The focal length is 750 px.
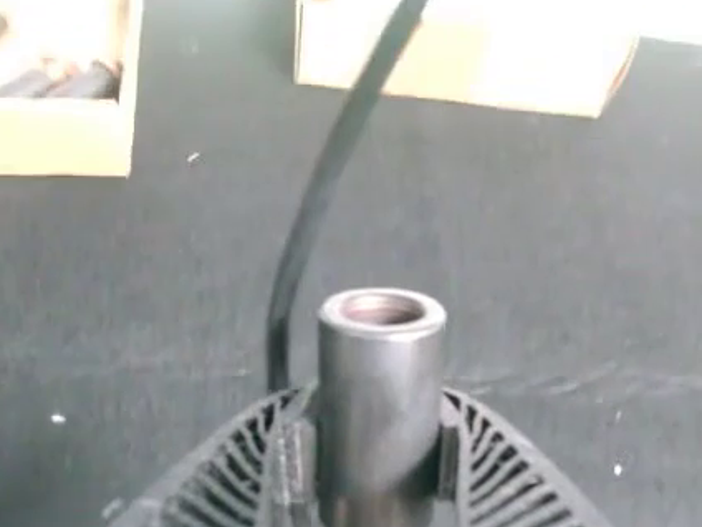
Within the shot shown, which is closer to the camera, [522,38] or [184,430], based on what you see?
[184,430]

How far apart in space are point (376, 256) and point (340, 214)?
3.2 cm

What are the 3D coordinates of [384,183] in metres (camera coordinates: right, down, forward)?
(0.018, -0.043, 0.405)

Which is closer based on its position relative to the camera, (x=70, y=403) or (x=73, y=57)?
(x=70, y=403)

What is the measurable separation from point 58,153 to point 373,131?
168 mm

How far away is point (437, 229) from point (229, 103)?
14.6 centimetres

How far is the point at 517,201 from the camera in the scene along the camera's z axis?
40.7 centimetres

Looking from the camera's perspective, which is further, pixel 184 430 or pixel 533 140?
pixel 533 140

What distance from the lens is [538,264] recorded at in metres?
0.38

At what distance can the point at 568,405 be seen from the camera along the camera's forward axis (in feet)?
1.05

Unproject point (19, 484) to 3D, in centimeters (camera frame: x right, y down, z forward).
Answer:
(-11.7, 7.8, 27.0)

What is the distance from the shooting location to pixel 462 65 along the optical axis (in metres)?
0.42

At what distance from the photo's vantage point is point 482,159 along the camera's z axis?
0.43 m

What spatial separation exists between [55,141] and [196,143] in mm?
80

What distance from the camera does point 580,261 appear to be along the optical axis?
0.38 m

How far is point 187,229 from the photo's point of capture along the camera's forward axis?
14.38 inches

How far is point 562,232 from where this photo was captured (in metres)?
0.40

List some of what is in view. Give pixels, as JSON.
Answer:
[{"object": "black cable", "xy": [360, 116]}, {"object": "dark metal sleeve", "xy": [378, 415]}]
